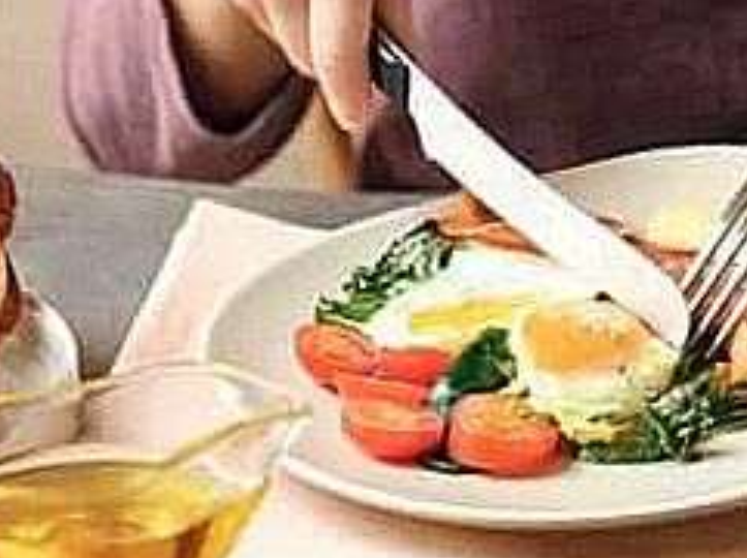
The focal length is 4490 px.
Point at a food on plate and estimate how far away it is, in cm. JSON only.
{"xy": [562, 358], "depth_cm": 140.8}
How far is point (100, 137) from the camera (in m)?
1.62
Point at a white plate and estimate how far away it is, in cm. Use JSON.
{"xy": [736, 469], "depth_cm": 137.1}
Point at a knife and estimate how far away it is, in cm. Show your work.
Location: (525, 196)
Endpoints: (370, 57), (683, 333)
Span in pixels = √((683 - 370)² + (333 - 57)²) = 417 px
Real span ≈ 13.8 cm
Depth = focal length × real span / span in pixels = 4490 × 13.8 / 417 = 148.6 cm
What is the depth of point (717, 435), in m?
1.39
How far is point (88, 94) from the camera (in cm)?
162.2
